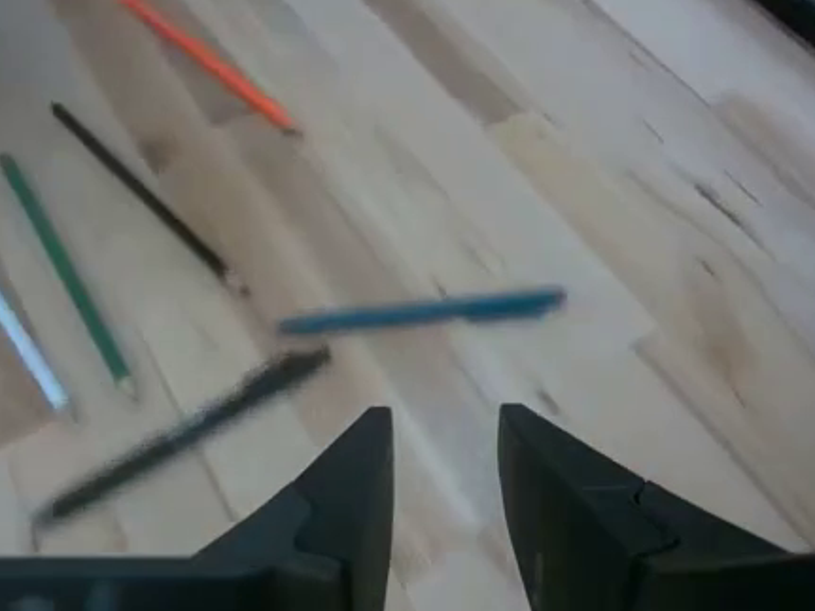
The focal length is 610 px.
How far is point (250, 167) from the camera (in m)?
0.34
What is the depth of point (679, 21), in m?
0.41
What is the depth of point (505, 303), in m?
0.31
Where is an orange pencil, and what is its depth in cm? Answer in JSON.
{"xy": [190, 44], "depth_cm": 38.0}
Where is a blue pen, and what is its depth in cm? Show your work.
Pixel: (526, 301)
Edges: (278, 329), (564, 299)
Apparent span = √((564 - 278)² + (329 - 299)²) = 288 px
Actual span ≈ 14.4 cm
Distance = focal length × actual span / apparent span = 610 × 14.4 / 288 = 30.5 cm
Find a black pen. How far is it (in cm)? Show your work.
Pixel: (292, 367)
Edges: (32, 521), (325, 348)
Apparent span = √((325 - 32)² + (521 - 348)²) = 340 px
Actual span ≈ 14.7 cm
Distance = focal length × actual span / apparent span = 610 × 14.7 / 340 = 26.4 cm
